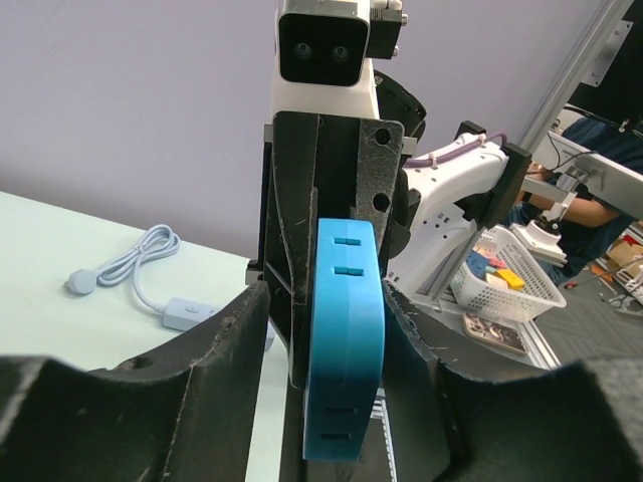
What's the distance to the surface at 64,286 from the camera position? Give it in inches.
around 23.7 in

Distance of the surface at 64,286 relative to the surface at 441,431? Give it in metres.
around 0.682 m

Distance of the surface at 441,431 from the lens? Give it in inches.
around 2.6 in

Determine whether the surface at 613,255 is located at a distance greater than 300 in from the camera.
no

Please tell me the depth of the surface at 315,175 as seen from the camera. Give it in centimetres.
around 19.7 cm

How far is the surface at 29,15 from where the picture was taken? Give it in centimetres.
around 61.7 cm

